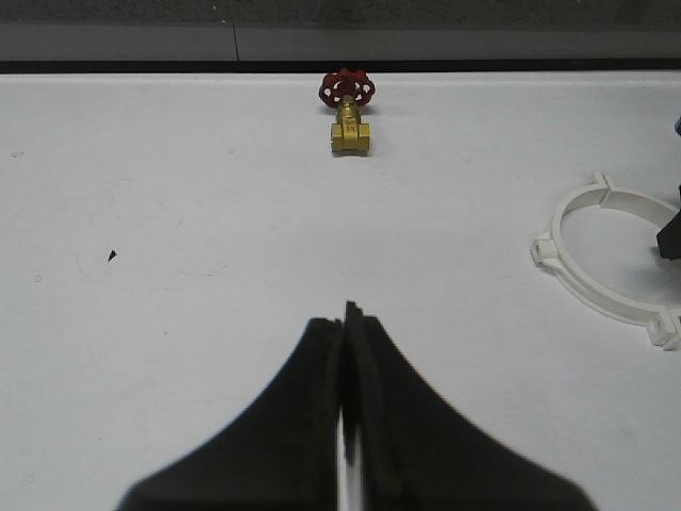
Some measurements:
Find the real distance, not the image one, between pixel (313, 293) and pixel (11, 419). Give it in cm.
Around 20 centimeters.

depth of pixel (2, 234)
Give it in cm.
Around 40 centimeters.

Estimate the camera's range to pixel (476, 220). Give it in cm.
Around 42 centimeters.

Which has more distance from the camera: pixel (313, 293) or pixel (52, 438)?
Pixel (313, 293).

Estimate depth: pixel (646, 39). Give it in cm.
Around 54 centimeters.

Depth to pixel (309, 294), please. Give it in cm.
Around 38 centimeters.

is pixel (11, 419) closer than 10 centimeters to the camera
No.

